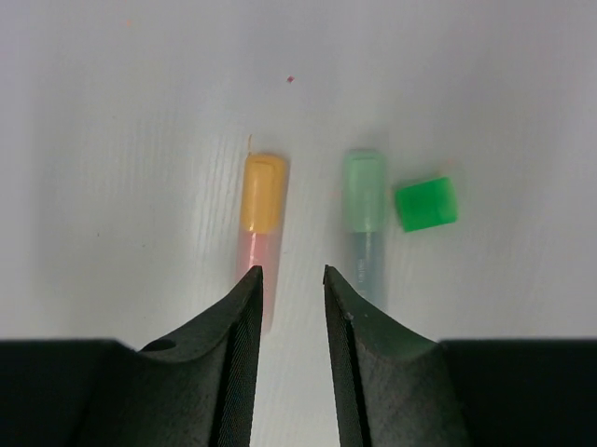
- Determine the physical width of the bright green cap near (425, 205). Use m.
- Approx. 0.032 m.
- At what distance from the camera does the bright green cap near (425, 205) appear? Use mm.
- Approx. 208 mm.
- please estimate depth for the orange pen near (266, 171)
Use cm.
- Approx. 20.7 cm.
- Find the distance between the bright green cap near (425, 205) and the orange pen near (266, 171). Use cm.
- Approx. 9.3 cm.
